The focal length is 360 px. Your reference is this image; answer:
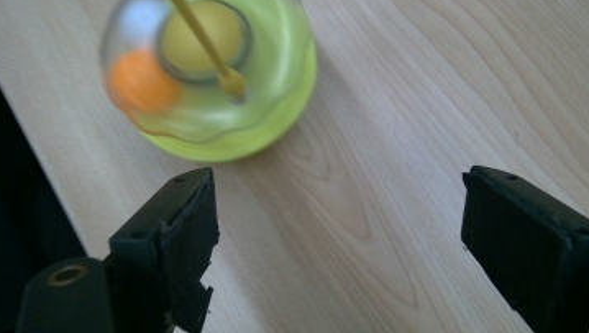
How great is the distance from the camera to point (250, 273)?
0.183 meters

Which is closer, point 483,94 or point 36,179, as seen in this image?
point 483,94

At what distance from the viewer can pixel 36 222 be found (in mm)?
230

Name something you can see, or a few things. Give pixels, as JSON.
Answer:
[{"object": "toy", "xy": [210, 64]}]

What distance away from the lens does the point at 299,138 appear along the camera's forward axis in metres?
0.197

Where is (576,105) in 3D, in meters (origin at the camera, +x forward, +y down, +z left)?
(0.201, -0.036, -0.166)

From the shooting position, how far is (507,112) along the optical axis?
0.200 metres

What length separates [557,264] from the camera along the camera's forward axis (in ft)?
0.207

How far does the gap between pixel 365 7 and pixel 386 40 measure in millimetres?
25

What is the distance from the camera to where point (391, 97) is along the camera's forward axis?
20.2 centimetres

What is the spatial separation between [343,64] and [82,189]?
15.7cm

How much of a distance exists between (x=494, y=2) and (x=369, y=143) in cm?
12.4

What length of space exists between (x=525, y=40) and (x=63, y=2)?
0.276 meters

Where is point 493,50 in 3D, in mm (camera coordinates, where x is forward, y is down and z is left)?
(208, -70, -120)

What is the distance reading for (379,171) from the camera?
0.194 meters

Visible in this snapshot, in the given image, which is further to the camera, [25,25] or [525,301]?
[25,25]

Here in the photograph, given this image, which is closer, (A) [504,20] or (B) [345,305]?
(B) [345,305]

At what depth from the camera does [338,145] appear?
0.196m
